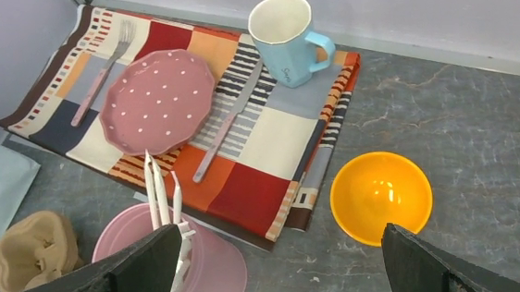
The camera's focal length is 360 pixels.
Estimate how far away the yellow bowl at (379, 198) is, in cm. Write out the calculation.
True size ≈ 11.2 cm
Edge pixels: (332, 213), (428, 181)
Apparent size = √((428 − 332)² + (213 − 181)²) = 101 px
Distance = focal length × true size / apparent size = 360 × 11.2 / 101 = 39.9 cm
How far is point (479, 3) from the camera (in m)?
0.456
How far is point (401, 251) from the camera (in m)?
0.126
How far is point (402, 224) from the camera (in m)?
0.419
